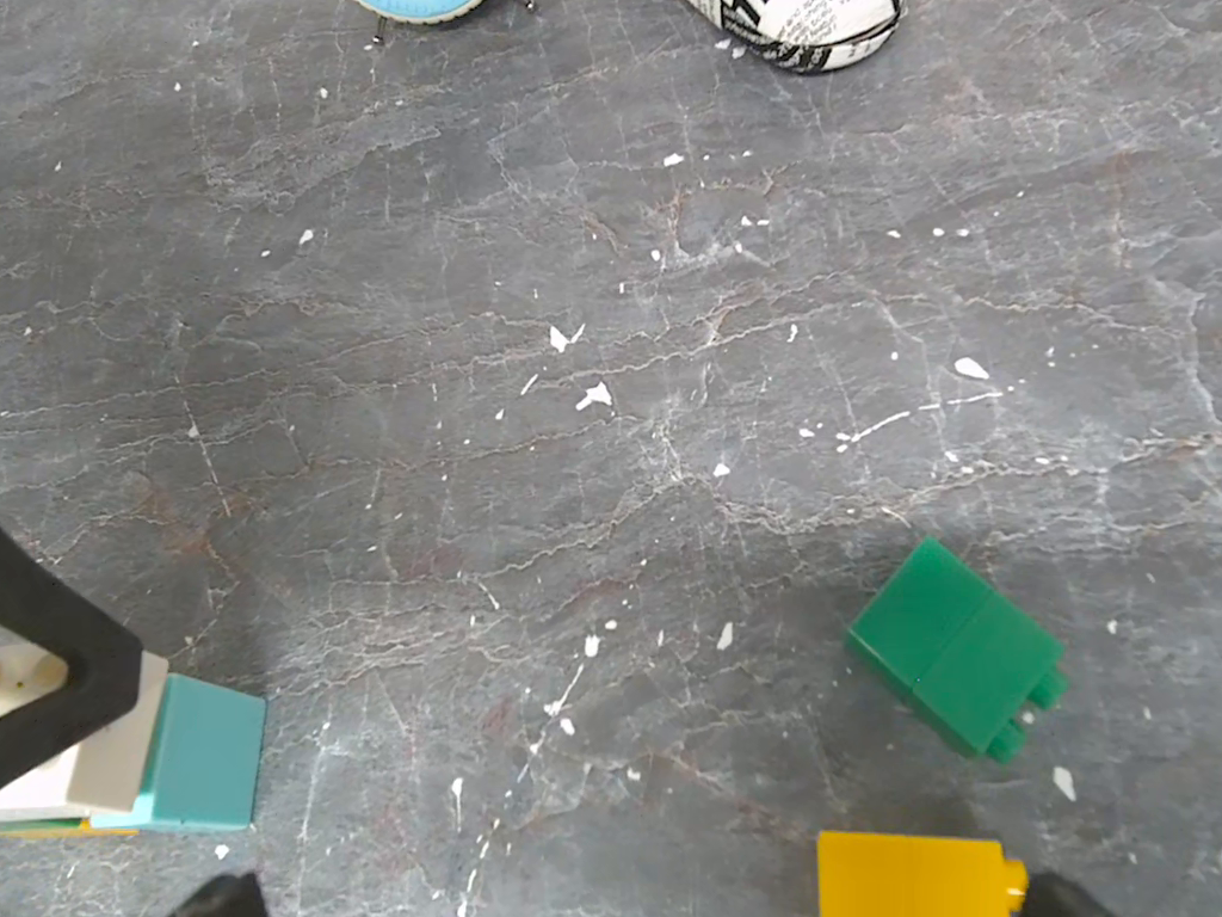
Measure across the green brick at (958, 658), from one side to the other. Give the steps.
True span ≈ 3.3 cm
Edge pixels: (916, 709), (1007, 601)
Span in pixels = √((1007 - 916)² + (709 - 601)²) = 141 px
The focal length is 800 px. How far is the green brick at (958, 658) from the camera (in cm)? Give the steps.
Distance = focal length × true span / span in pixels = 800 × 3.3 / 141 = 18.7 cm
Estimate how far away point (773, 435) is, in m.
0.23
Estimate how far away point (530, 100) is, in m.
0.30
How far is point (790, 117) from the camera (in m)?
0.28
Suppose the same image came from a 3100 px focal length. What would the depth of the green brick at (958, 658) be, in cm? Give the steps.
Distance = focal length × true span / span in pixels = 3100 × 3.3 / 141 = 72.6 cm
